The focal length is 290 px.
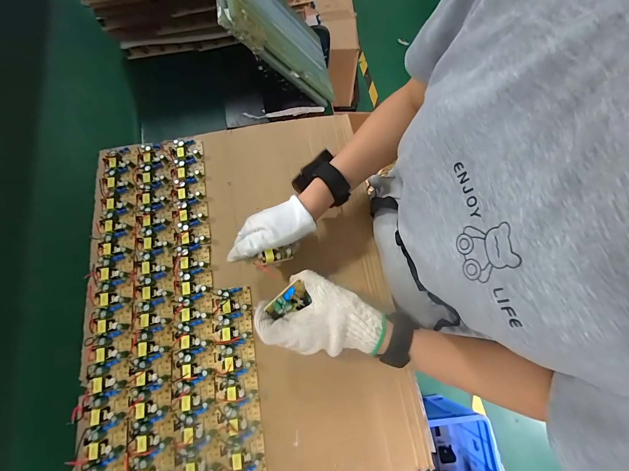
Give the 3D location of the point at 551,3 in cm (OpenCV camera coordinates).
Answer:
(13.2, -13.0, 16.3)

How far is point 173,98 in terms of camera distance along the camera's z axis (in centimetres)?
67.1

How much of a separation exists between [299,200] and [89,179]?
105.4 cm

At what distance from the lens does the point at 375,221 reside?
0.406 m

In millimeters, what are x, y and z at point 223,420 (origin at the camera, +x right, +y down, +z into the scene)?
(-110, 223, 351)

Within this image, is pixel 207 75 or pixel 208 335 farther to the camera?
pixel 207 75

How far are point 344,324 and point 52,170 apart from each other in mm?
1183

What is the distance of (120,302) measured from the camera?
0.391 metres

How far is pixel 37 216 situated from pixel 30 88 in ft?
1.393

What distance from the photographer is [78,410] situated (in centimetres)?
35.1

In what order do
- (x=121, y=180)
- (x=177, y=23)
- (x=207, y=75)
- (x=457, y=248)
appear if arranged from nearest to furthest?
(x=457, y=248) → (x=121, y=180) → (x=177, y=23) → (x=207, y=75)

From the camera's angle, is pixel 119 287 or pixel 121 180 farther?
pixel 121 180

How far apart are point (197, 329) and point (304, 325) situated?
0.173 meters

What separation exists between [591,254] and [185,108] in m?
0.758

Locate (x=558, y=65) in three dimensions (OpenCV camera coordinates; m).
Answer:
(0.133, -0.093, 0.158)

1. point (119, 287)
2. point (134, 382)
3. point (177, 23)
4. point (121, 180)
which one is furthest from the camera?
point (177, 23)

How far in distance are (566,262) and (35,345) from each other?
101.9 cm

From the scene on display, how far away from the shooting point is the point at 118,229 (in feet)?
1.390

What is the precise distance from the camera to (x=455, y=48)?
0.221 m

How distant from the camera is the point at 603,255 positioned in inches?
6.13

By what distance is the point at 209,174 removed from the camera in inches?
17.96

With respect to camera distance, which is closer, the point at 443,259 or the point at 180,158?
the point at 443,259

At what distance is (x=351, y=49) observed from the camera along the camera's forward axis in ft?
3.301
